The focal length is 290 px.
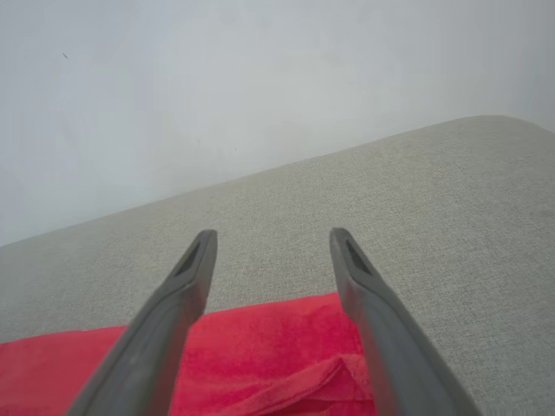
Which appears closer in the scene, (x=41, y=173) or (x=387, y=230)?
(x=387, y=230)

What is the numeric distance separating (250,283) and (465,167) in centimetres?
26.4

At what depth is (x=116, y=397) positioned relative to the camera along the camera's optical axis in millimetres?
51

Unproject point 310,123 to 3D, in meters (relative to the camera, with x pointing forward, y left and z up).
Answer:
(0.563, -0.065, 0.164)

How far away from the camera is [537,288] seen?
0.174 meters

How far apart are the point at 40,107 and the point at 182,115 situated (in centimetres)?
27.2

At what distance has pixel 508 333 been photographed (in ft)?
0.521

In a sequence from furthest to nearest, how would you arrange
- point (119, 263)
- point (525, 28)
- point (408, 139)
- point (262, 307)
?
1. point (525, 28)
2. point (408, 139)
3. point (119, 263)
4. point (262, 307)

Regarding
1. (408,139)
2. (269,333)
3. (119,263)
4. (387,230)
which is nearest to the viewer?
(269,333)

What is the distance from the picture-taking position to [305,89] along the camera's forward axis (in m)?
0.532

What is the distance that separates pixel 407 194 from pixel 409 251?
8.3cm

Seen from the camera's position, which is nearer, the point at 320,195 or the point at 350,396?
the point at 350,396

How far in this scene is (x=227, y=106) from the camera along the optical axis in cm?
54.6

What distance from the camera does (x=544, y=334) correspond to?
0.499ft

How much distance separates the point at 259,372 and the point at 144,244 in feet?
0.793

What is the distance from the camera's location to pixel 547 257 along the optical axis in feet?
0.624

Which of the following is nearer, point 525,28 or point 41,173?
point 525,28

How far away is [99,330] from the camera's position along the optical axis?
243 mm

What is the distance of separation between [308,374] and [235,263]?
0.453 ft

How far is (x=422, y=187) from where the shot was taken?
0.965ft

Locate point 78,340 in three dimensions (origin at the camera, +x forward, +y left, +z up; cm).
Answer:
(23.5, 17.3, -11.5)

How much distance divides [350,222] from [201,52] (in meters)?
0.414

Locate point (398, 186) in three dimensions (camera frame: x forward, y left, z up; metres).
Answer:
(0.307, -0.132, 0.024)
